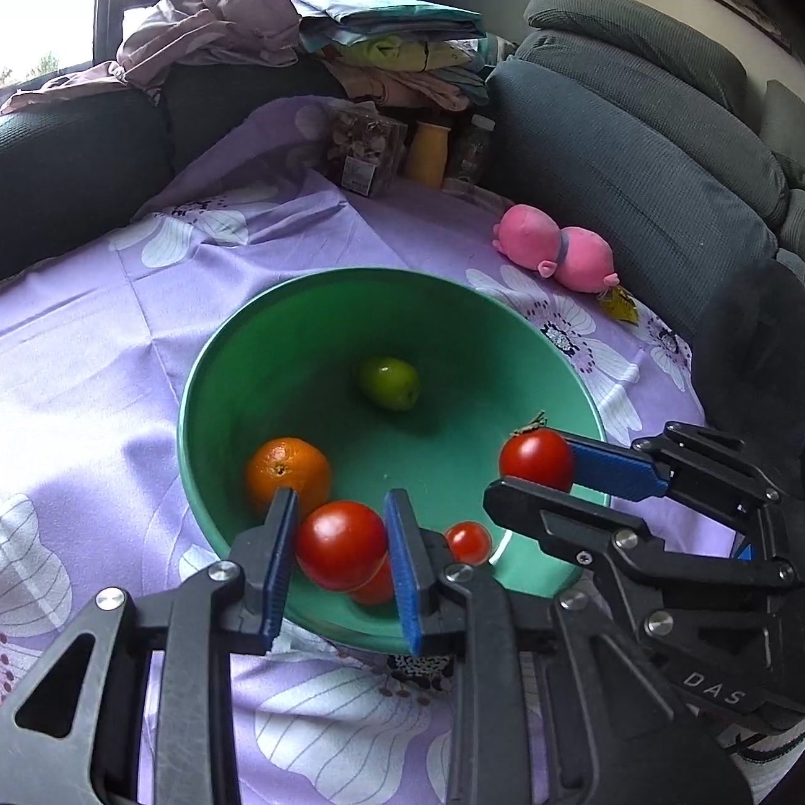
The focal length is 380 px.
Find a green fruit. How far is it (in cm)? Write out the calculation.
Pixel: (387, 381)
Opposite edges: (357, 375), (419, 390)
Size in the image = sqrt((419 - 357)^2 + (390 - 375)^2) = 64 px
True size ≈ 4.1 cm
Distance from the camera = focal length * true size / size in the image = 380 * 4.1 / 64 = 24.3 cm
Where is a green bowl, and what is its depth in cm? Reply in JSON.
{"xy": [274, 373], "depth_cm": 21.8}
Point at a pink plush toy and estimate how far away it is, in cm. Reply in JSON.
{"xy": [573, 256], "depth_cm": 40.1}
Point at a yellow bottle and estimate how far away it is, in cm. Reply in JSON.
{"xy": [429, 149], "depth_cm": 52.0}
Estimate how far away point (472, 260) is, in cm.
41.6
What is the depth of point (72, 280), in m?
0.301
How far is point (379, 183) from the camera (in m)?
0.467
